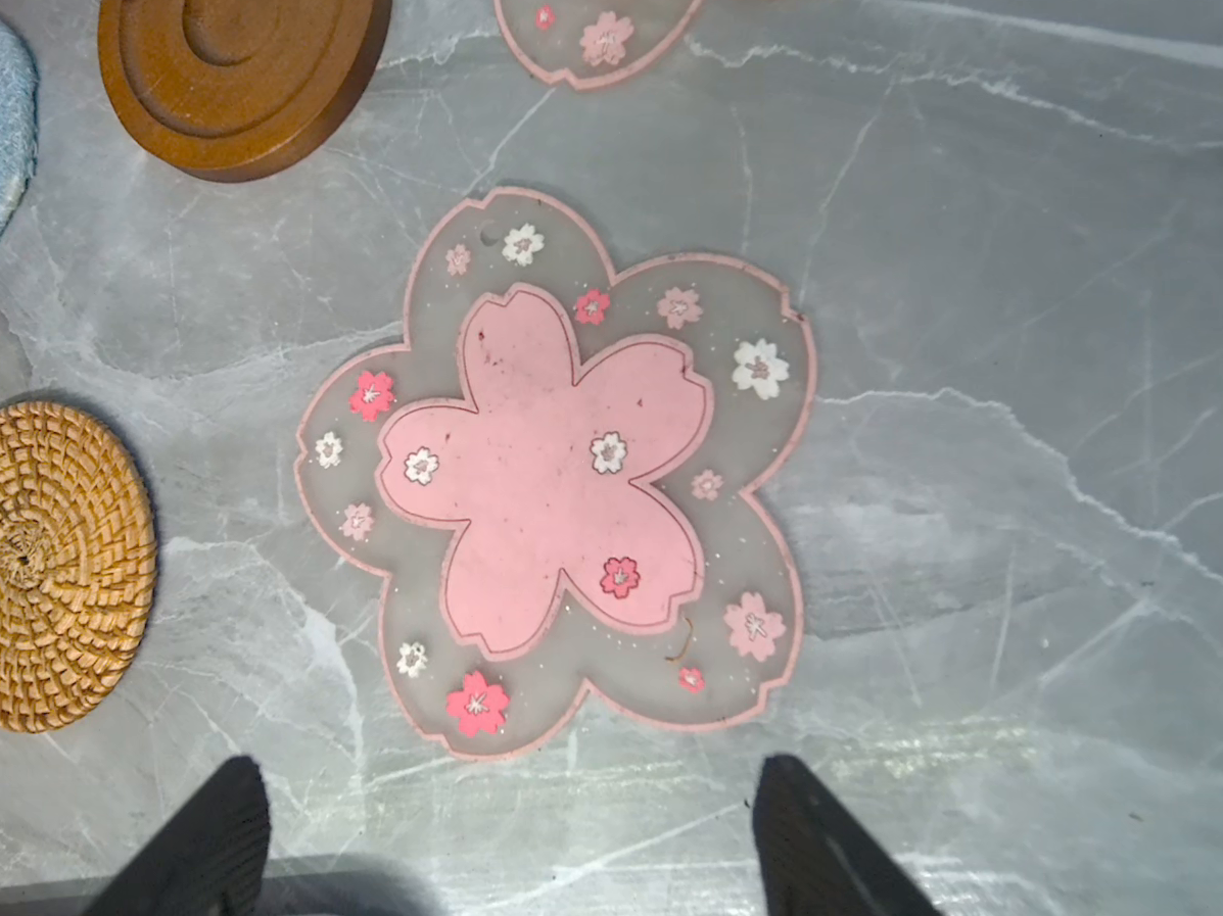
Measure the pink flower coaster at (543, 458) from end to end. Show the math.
Physical span ≈ 13.9 cm
Opposite edges: (299, 463), (758, 486)
Apparent span = sqrt((758 - 299)^2 + (486 - 463)^2) = 460 px
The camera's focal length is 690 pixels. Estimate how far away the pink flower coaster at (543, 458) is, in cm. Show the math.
Distance = focal length * physical span / apparent span = 690 * 13.9 / 460 = 20.9 cm
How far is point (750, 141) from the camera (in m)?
0.19
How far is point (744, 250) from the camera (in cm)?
18.9
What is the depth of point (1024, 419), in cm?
16.8
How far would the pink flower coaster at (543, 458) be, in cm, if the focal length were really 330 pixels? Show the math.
Distance = focal length * physical span / apparent span = 330 * 13.9 / 460 = 10.0 cm
